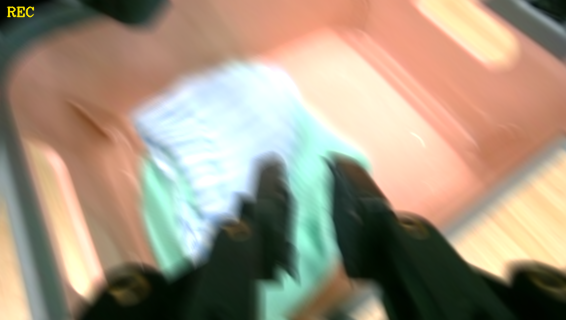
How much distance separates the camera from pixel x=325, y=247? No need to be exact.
approx. 17 cm
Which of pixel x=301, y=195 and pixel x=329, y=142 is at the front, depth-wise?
pixel x=301, y=195
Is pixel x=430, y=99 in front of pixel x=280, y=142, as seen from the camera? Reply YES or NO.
NO
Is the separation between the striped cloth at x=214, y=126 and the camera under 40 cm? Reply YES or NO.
YES
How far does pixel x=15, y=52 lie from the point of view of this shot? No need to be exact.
approx. 14 cm
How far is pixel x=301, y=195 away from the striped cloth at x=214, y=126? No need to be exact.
approx. 7 cm
